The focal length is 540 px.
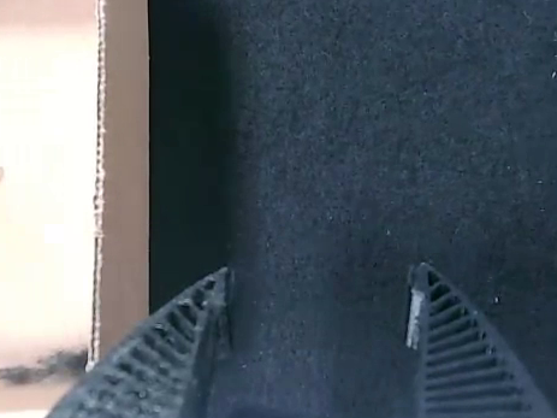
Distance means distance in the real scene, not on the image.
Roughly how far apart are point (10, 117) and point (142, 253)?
7.0 centimetres

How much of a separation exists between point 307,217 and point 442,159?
0.155 ft

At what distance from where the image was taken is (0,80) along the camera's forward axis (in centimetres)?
19.2

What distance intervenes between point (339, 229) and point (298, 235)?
0.043 feet

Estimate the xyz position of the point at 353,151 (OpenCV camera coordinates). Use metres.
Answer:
(0.024, -0.019, 0.179)

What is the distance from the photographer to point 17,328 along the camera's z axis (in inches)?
6.80

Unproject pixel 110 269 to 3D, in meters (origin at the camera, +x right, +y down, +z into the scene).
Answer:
(-0.042, 0.015, 0.137)

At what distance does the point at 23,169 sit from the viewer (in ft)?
0.60

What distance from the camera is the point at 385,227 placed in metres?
0.17

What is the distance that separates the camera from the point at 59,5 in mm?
193

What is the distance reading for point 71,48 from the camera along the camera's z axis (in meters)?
0.19

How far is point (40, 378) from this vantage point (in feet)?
0.55

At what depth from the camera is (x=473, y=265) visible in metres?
0.17

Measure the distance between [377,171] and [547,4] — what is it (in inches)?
3.25

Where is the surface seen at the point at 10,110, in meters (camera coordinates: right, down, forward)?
(-0.091, -0.034, 0.189)

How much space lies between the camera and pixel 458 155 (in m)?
0.18

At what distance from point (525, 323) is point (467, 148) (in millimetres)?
57

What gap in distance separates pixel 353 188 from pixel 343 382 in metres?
0.06
